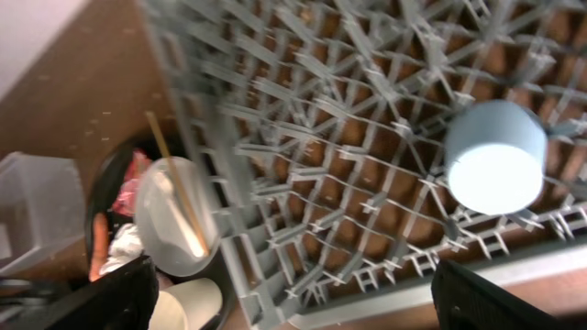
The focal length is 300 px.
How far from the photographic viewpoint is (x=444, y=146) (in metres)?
0.311

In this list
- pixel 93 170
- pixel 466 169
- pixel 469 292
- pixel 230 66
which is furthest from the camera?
pixel 93 170

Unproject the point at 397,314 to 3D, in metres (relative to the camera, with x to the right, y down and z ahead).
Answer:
(0.125, 0.176, 0.346)

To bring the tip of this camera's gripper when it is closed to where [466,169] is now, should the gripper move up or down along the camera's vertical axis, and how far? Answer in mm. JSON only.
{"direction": "up", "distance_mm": 31}

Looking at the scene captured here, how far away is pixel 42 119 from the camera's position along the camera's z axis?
0.681 metres

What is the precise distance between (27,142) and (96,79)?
298 mm

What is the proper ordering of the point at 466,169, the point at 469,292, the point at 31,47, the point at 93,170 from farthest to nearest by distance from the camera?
the point at 31,47 → the point at 93,170 → the point at 466,169 → the point at 469,292

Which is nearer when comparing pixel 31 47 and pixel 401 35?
pixel 401 35

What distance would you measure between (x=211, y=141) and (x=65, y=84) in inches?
19.40

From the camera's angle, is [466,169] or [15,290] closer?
[466,169]

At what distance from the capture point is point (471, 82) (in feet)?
0.985

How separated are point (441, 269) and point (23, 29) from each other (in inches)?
33.83

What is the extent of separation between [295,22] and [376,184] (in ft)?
0.703

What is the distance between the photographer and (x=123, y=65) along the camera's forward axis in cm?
55.5

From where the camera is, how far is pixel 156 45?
37.1cm

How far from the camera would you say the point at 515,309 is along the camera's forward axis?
6.3 centimetres

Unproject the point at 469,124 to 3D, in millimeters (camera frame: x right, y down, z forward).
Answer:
(150, -34, 249)

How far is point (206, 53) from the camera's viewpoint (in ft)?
1.466

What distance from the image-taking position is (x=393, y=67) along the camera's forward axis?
1.091 ft

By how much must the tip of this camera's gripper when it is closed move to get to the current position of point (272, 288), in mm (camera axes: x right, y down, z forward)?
(-22, 116, 267)

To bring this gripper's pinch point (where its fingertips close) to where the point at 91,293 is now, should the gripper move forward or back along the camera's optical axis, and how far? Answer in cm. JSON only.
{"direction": "back", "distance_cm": 2.8}

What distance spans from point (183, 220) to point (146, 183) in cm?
9.7

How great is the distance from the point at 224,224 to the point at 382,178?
0.190m

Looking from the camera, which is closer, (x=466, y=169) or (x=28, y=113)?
(x=466, y=169)

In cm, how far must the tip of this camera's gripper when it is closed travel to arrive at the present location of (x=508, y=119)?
23.1

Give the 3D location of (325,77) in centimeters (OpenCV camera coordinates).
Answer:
(4.2, -10.6, 36.4)

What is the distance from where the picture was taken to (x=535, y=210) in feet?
0.914
